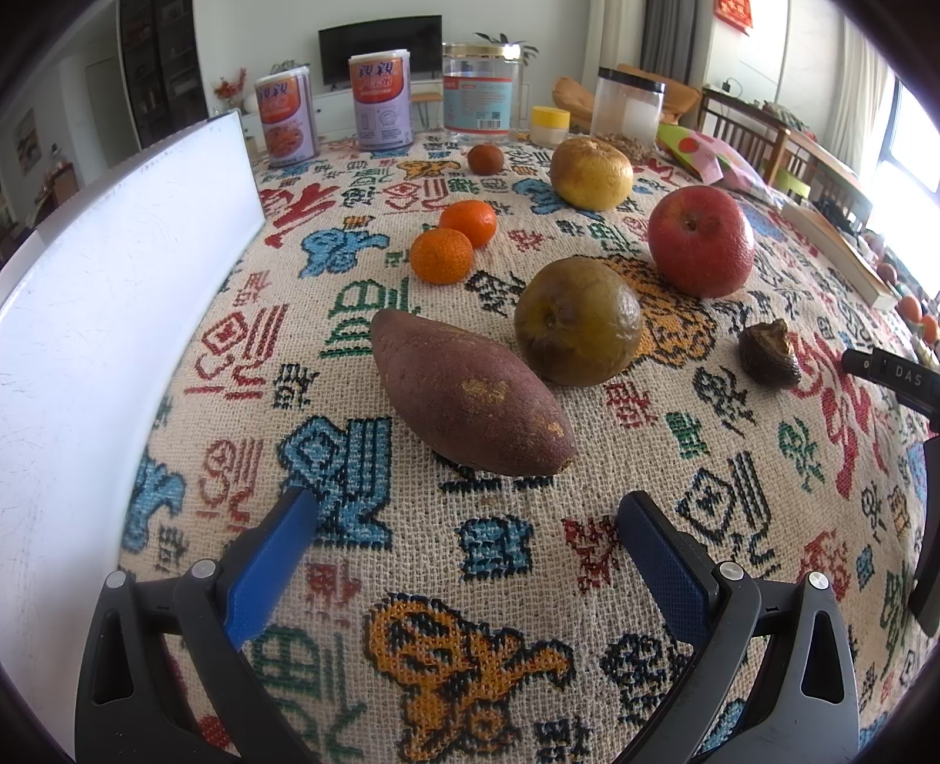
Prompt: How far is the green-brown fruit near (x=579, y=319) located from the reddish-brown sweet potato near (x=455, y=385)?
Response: about 49 millimeters

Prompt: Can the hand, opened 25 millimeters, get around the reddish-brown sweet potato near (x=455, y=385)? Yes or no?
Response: no

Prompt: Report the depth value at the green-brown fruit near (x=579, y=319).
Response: about 114 millimeters

